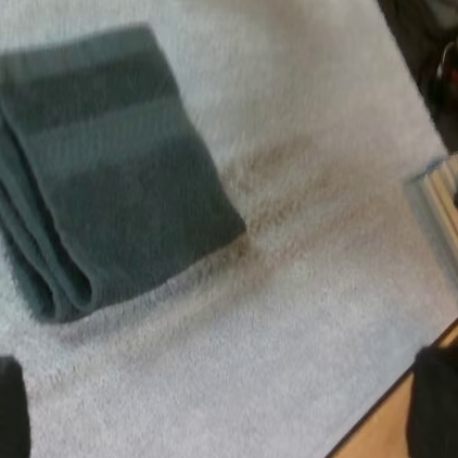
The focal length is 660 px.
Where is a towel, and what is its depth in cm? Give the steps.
Location: (93, 168)
Endpoints: (33, 49), (148, 290)
Span in pixels = sqrt((148 - 33)**2 + (290 - 49)**2) = 267 px
Physical span ~ 15.4 cm
Distance = focal length * physical span / span in pixels = 660 * 15.4 / 267 = 38.1 cm
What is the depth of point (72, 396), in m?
0.348
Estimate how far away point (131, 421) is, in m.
0.365
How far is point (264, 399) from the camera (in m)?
0.424
